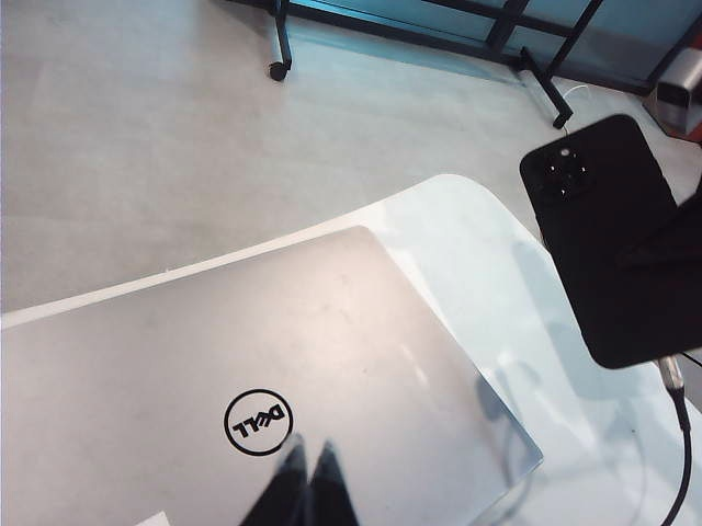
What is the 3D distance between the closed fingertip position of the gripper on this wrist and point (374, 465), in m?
0.224

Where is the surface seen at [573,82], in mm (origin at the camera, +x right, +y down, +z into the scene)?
(1108, -949, 2611)

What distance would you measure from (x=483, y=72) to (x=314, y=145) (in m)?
1.189

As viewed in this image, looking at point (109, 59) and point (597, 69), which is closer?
point (109, 59)

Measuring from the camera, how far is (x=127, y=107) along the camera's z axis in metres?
1.472

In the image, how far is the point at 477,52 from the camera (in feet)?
7.870

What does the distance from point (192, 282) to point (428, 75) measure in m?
2.093

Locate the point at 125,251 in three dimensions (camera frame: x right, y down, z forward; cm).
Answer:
(-54.9, -3.0, 116.9)

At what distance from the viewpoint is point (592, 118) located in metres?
2.413

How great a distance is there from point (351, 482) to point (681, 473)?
0.922 ft

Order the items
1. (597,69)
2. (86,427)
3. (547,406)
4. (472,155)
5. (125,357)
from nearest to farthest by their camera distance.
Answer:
(86,427) → (125,357) → (547,406) → (472,155) → (597,69)

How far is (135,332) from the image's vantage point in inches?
12.04

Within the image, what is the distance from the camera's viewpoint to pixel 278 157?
1.544m

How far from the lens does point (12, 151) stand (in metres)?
1.243

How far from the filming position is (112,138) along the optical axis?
54.15 inches

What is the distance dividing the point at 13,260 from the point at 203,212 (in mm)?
429

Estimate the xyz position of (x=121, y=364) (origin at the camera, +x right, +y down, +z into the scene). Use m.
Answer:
(-0.139, 0.058, 0.292)

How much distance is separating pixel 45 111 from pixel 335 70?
1042 mm

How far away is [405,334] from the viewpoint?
14.59 inches

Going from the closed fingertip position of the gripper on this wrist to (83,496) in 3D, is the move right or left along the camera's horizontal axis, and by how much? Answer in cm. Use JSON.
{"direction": "left", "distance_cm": 12.7}

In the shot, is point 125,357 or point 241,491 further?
point 125,357

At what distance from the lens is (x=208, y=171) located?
141.3 centimetres

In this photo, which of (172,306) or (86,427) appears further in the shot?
(172,306)

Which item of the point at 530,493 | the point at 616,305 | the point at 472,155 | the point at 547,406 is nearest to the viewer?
the point at 616,305

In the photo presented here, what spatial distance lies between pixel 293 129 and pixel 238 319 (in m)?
1.417

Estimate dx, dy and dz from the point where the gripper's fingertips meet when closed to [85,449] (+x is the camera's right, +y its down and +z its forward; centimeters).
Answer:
(-13.3, 5.8, 16.4)

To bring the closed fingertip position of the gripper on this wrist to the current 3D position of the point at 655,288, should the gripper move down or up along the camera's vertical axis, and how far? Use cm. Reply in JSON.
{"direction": "up", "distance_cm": 2.3}
